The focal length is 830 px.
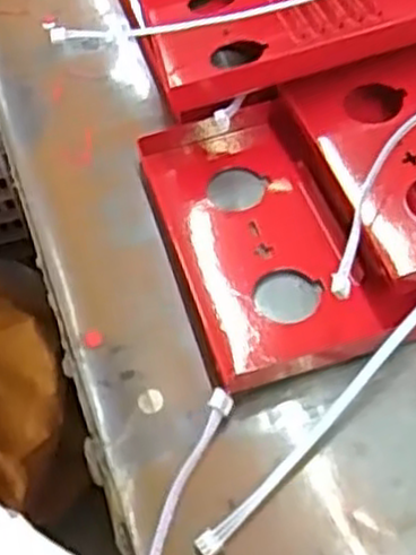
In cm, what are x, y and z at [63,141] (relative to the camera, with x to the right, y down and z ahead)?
(-8.2, -7.7, 46.5)

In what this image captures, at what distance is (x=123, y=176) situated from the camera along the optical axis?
450mm

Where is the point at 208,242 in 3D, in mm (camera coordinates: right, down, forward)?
(0, -18, 420)

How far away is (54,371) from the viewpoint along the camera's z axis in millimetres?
1022

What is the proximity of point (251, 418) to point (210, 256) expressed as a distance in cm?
8.3

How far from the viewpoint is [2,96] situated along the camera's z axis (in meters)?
0.487

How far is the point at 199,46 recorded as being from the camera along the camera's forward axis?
469mm

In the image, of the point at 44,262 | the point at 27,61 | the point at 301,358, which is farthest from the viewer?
the point at 27,61

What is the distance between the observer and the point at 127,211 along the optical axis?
17.19 inches

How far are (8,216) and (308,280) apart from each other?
887 millimetres

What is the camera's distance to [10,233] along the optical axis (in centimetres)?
124.7

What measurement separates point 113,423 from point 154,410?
0.060ft

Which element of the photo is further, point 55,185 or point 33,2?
point 33,2

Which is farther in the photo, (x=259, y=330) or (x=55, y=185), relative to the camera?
(x=55, y=185)

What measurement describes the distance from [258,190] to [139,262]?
7.3 centimetres

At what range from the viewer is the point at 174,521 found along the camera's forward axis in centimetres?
34.2

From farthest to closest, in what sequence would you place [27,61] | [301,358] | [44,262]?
[27,61]
[44,262]
[301,358]

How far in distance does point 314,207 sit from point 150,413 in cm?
13.4

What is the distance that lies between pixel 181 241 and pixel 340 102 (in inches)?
4.63

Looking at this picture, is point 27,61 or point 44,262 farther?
point 27,61

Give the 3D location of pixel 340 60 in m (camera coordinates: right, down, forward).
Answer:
(0.068, -0.111, 0.418)

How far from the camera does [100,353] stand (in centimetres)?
38.9

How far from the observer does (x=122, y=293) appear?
410mm
